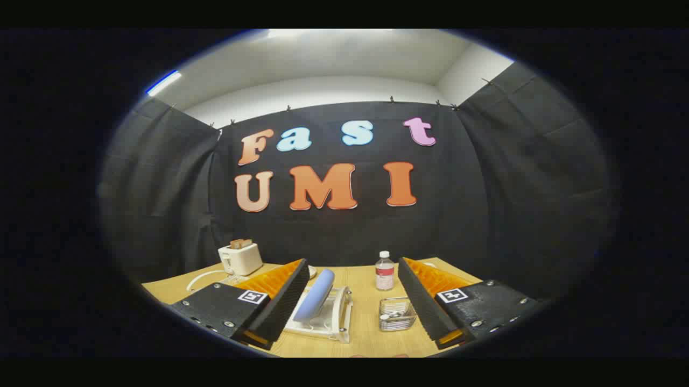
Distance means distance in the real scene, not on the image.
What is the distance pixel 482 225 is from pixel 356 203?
716mm

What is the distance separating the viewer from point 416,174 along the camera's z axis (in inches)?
32.53

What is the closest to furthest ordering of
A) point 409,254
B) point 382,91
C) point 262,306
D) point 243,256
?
1. point 262,306
2. point 243,256
3. point 409,254
4. point 382,91

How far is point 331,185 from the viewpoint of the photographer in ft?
2.813

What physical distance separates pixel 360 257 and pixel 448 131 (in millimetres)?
922

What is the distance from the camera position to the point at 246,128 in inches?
36.89

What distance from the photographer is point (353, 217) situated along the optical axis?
84.0cm

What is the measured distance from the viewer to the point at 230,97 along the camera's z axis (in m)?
1.073

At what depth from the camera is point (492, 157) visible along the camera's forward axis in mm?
668

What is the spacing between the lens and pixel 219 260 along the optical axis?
899 mm

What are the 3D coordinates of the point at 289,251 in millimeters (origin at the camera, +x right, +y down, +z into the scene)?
(-311, 310, 861)

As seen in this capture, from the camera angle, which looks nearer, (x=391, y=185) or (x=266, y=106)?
(x=391, y=185)

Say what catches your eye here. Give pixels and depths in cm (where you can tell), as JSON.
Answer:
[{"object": "white toaster", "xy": [240, 258], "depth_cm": 60.1}, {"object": "small wire basket", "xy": [397, 314]}, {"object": "pale blue plate", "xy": [315, 294], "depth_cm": 28.2}, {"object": "white dish rack", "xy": [335, 318], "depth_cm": 24.1}, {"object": "small water bottle", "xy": [384, 271]}]

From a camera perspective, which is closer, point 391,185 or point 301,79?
point 391,185

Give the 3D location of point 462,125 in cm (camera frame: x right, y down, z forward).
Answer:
(67.4, -51.1, 79.1)

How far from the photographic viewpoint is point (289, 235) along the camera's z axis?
2.841 feet

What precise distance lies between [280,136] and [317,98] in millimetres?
446

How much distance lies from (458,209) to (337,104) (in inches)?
37.39
